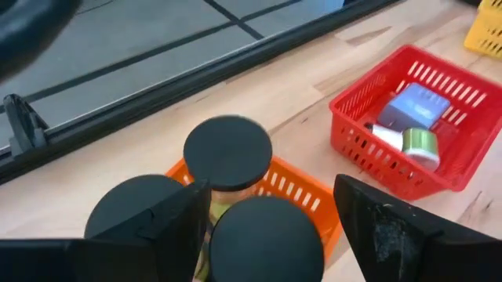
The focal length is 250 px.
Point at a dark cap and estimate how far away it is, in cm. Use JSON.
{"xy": [227, 150], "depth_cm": 12.9}
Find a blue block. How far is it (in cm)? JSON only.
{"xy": [413, 110], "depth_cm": 25.5}
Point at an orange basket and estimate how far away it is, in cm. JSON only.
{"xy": [286, 183], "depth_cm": 18.5}
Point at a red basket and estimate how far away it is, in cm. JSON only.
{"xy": [466, 129], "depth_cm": 26.2}
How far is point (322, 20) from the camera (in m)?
0.396
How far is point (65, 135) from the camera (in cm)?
24.1
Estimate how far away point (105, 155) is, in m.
0.246
